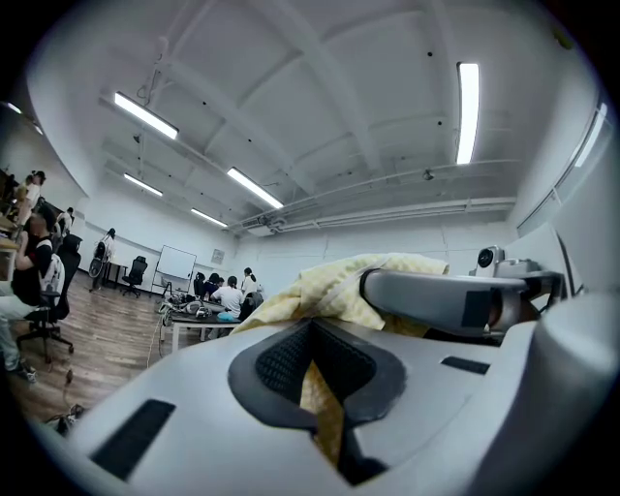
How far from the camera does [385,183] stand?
257.5 cm

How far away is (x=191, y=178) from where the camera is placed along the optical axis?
9.676ft

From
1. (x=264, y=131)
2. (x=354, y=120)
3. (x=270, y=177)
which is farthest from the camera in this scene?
(x=270, y=177)

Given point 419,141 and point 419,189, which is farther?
point 419,189

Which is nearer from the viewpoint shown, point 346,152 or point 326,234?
point 346,152

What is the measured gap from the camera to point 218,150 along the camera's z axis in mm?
2365

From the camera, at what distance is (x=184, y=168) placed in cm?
257.8

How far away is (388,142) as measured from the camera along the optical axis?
6.633 feet

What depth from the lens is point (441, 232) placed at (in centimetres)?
209.2

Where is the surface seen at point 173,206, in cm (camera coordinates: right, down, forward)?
(-432.5, -131.6, 363.4)

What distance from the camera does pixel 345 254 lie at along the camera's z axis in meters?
3.04

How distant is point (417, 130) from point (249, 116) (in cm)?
275.4

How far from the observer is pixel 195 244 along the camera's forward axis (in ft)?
14.01

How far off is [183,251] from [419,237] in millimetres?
6356

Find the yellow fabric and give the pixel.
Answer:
(329, 286)

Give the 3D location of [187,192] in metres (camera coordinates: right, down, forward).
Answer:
(-3.518, -1.614, 3.396)

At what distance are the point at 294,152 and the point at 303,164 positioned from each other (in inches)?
12.35

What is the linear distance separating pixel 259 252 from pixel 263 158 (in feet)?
9.64
